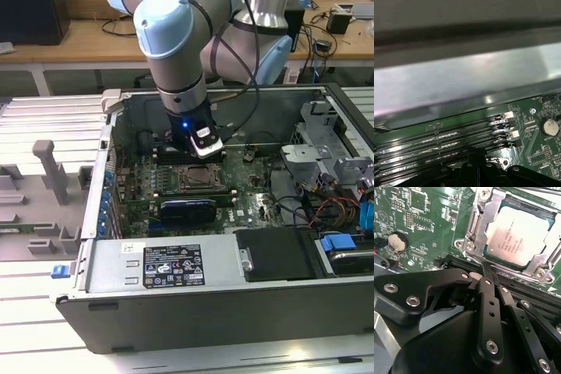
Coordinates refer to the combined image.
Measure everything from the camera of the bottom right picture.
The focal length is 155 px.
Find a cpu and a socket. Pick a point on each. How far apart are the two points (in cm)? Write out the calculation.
Cpu: at (517, 237), depth ≈ 12.7 cm
Socket: at (480, 246), depth ≈ 14.1 cm
Gap across the image ≈ 3.0 cm
Depth gap = 14.1 − 12.7 = 1.4 cm
Straight-line distance = √(gap across the image² + depth gap²) = √(3.0² + 1.4²) = 3.3 cm
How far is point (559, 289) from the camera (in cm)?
15.4
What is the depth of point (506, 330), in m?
0.091
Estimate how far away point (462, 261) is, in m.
0.162
